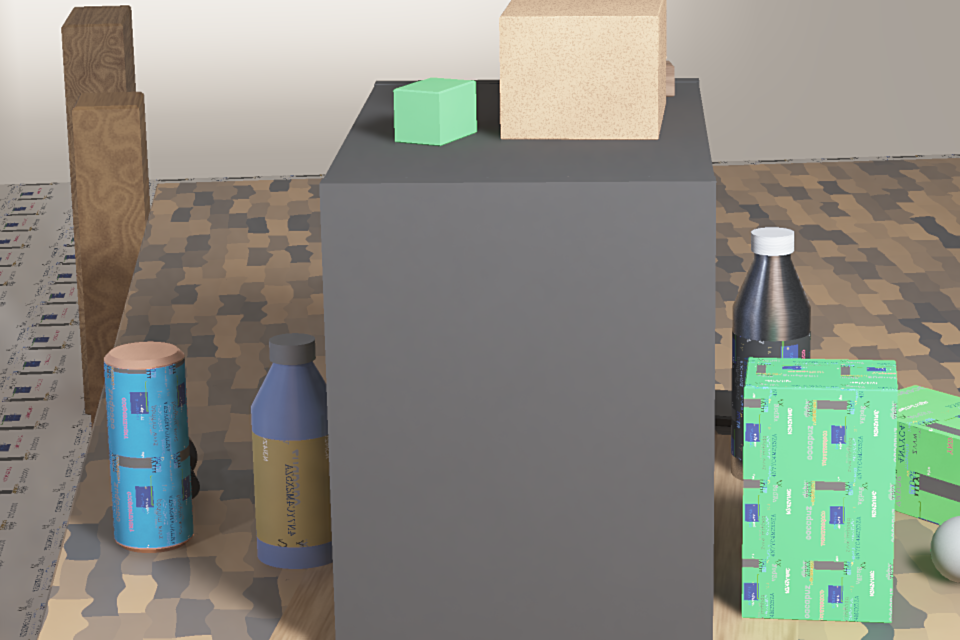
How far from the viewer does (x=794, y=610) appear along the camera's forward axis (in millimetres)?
1537

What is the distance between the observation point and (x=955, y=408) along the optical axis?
173.2 cm

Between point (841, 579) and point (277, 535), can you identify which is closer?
point (841, 579)

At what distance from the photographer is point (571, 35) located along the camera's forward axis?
151.5cm

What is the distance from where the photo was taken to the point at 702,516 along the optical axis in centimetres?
146.1

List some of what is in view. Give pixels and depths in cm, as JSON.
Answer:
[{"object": "box", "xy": [819, 489], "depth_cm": 151.5}, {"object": "bottle", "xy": [292, 458], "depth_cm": 161.9}]

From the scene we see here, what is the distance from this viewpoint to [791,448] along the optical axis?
1.510 metres

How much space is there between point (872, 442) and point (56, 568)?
0.543 m

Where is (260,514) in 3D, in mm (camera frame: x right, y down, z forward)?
(-144, 128, 1643)

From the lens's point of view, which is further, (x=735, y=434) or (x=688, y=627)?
(x=735, y=434)

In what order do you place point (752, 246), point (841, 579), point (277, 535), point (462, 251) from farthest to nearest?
1. point (752, 246)
2. point (277, 535)
3. point (841, 579)
4. point (462, 251)

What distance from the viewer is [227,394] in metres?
2.021

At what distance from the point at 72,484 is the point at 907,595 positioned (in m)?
2.569

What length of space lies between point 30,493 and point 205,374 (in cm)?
193.3

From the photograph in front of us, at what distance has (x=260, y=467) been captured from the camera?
64.26 inches

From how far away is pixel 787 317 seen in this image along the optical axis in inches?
68.97

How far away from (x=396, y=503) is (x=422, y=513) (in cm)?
1.6

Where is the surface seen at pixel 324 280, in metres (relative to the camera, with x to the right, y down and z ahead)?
(-0.089, -0.023, 1.436)
